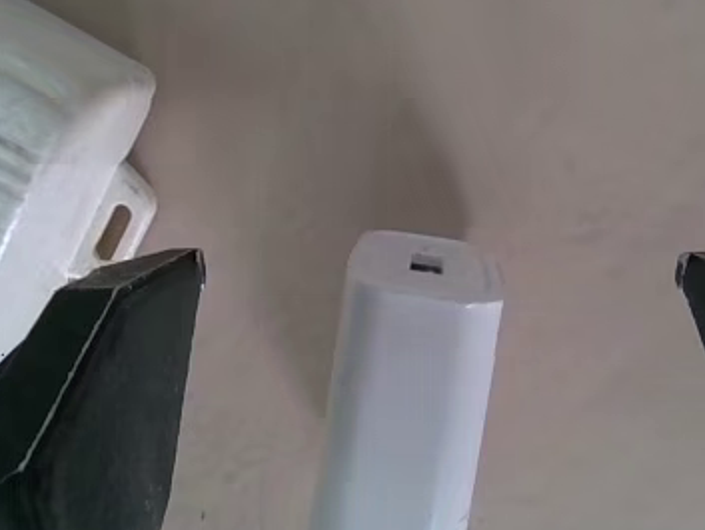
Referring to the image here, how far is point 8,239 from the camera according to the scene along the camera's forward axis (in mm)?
116

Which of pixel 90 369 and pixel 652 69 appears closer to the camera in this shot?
pixel 90 369

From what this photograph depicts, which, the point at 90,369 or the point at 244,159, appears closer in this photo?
the point at 90,369

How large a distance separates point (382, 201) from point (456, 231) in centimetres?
1.4

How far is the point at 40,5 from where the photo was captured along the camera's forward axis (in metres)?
0.134

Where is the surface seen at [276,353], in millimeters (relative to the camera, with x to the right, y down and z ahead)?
(-14, 16, 151)

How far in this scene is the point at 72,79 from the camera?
0.115 metres

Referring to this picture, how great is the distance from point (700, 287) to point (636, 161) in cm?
4.1

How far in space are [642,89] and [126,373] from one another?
3.89 inches

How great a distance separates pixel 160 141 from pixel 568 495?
0.322 feet

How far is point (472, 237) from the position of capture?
0.142 meters

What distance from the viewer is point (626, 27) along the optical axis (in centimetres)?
13.0

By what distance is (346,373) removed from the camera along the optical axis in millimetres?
117

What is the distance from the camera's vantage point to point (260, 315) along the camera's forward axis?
150 mm

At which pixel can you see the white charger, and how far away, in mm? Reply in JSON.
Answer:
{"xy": [408, 415], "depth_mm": 116}

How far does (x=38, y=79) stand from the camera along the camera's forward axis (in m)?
0.112

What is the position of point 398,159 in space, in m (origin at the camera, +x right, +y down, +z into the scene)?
(0.008, -0.019, 0.138)
